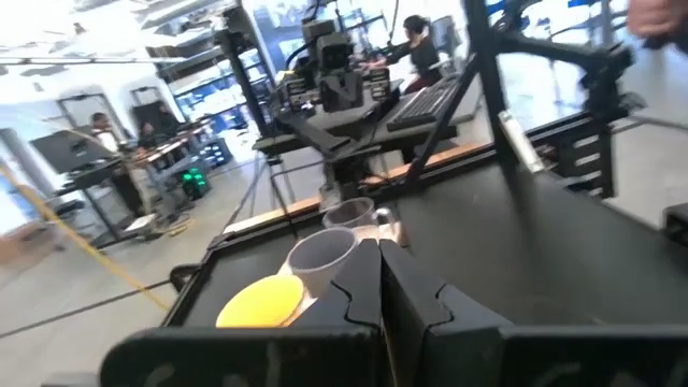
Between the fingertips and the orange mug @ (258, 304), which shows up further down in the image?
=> In the image, the orange mug @ (258, 304) appears further down.
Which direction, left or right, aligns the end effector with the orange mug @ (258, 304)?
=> Going by the photo, left.
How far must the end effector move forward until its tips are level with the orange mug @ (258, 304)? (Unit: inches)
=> I'd say 7.3 inches.
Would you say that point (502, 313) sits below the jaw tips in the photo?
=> Yes.
